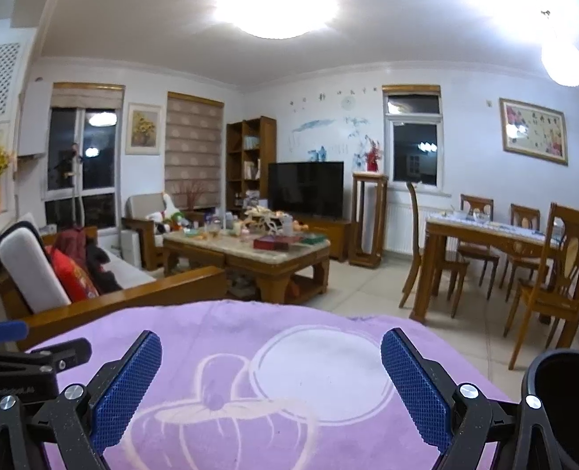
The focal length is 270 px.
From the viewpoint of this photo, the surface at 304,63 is 3.329 m away.
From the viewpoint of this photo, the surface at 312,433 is 0.172 m away.
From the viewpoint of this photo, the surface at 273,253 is 1.811 m away.
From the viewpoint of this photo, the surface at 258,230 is 2.286 m away.
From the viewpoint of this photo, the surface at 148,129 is 3.145 m away.
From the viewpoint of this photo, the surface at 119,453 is 0.125 m away.
